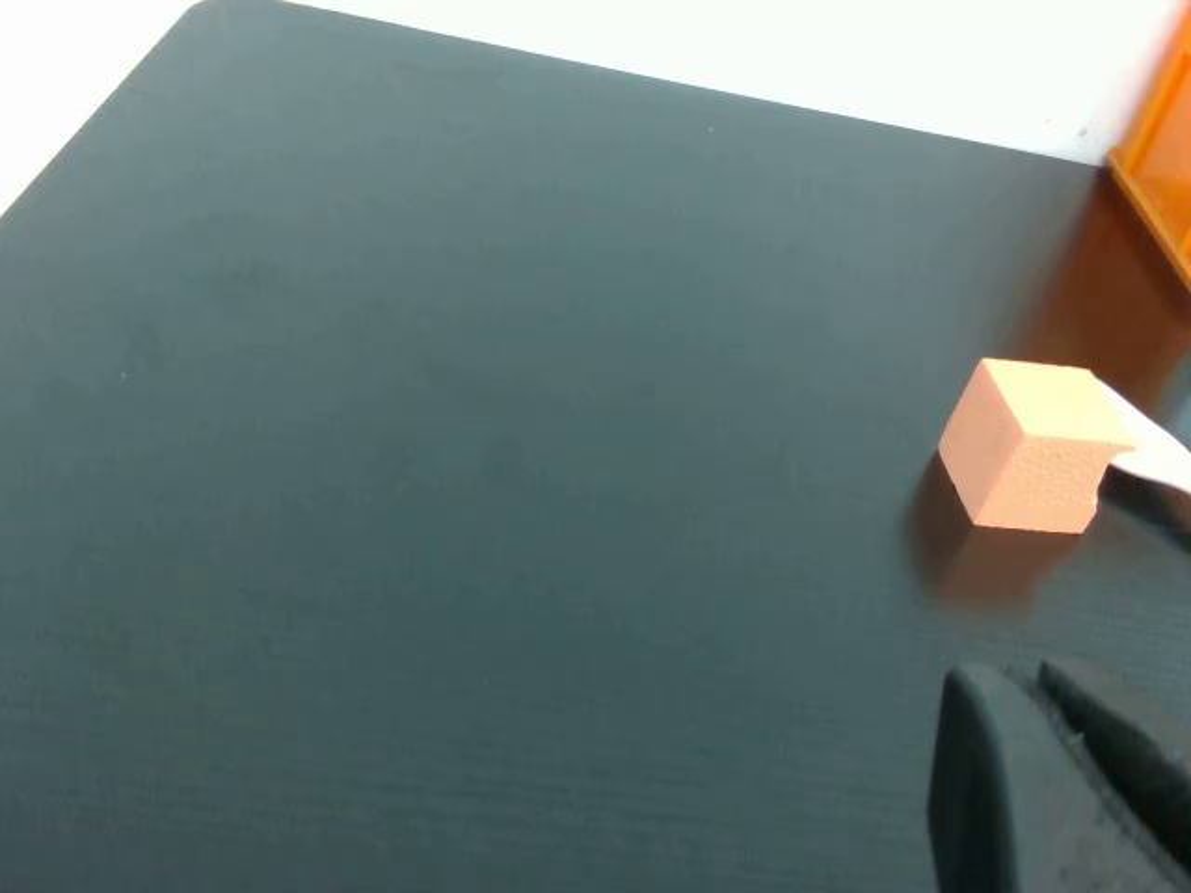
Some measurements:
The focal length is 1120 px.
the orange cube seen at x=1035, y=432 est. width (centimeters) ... 5.1
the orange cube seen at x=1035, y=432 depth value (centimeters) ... 31.9
